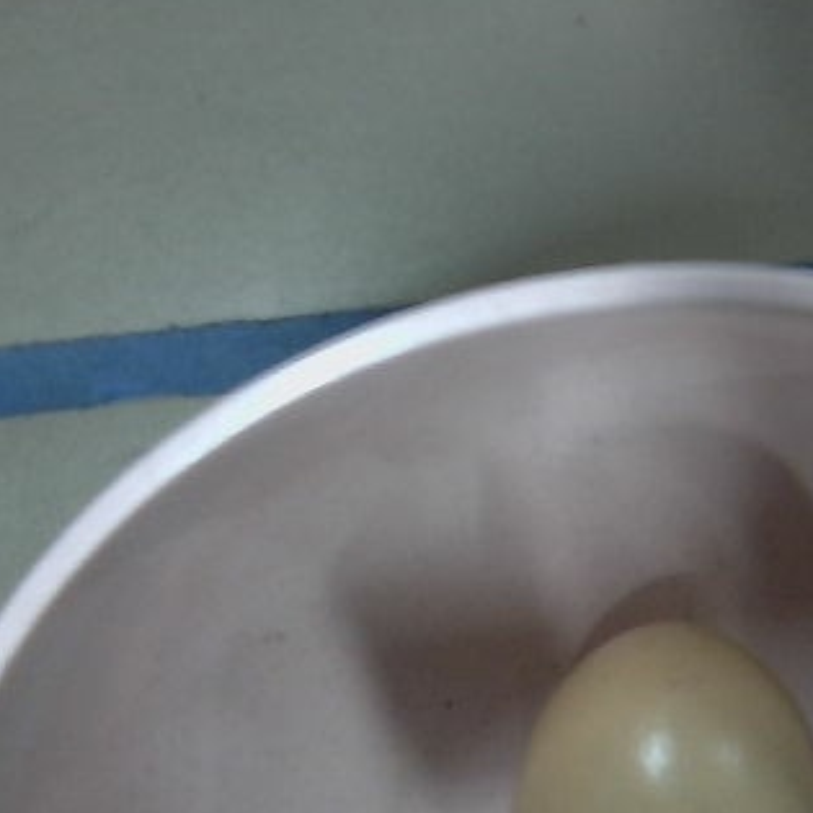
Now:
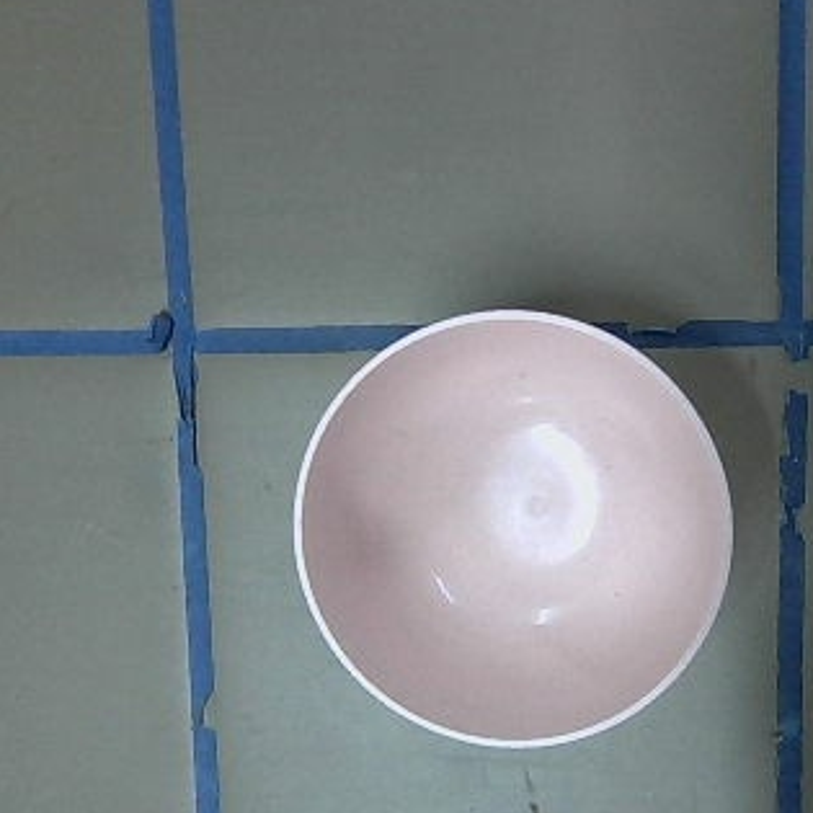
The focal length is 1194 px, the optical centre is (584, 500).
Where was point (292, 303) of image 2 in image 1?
out of view
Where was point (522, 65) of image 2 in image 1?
out of view
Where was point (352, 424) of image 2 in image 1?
[82, 694]
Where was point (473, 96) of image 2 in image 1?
out of view
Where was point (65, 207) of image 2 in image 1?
out of view
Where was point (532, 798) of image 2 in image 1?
out of view
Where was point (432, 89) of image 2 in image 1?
out of view
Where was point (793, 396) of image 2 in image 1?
out of view
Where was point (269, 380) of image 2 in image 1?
out of view
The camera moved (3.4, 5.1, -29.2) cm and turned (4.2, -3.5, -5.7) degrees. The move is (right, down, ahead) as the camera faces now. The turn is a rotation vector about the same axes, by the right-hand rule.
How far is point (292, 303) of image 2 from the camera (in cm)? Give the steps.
In image 1: out of view, so can't triangulate
Depth by eye ≈ 46.7 cm
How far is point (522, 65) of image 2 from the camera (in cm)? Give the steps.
In image 1: out of view, so can't triangulate
Depth by eye ≈ 44.7 cm
